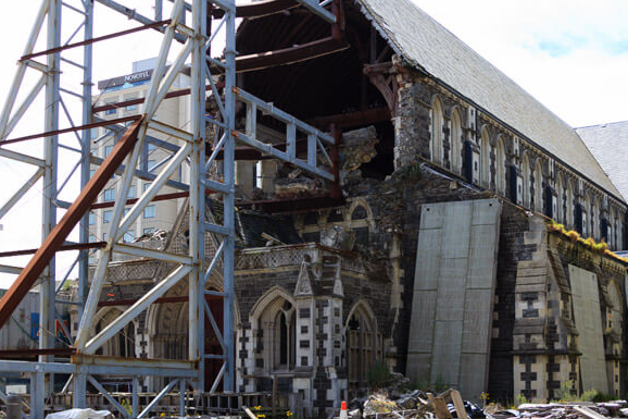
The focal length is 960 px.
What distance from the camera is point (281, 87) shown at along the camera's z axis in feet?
112

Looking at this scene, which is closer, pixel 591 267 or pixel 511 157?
pixel 591 267

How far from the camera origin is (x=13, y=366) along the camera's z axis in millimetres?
18228

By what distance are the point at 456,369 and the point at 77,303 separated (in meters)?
10.2

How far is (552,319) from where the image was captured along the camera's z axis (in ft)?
83.8

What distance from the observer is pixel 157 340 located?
2715 centimetres

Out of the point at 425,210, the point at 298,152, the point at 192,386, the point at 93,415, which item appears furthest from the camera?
the point at 298,152

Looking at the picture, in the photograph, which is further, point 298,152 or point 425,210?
point 298,152

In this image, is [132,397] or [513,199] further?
[513,199]

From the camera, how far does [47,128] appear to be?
25080mm

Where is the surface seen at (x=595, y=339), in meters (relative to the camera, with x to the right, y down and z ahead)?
(8.65, 3.97, 29.07)

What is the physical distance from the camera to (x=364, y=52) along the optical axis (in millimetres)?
30419

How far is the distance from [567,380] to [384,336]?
5076 mm

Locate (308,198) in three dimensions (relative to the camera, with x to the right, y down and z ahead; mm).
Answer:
(-189, -350, 30775)

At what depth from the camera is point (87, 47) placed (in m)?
26.0

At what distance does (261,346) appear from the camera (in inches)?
986

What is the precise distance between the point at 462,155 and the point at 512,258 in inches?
246

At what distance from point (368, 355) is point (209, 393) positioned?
19.7 feet

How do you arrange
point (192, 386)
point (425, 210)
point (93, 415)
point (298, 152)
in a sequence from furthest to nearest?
point (298, 152) > point (425, 210) > point (192, 386) > point (93, 415)

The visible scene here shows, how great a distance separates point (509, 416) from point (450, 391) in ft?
6.94

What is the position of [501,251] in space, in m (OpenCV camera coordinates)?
(5.25, 1.19, 26.64)

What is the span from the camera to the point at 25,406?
21.0 meters

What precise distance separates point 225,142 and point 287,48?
867cm
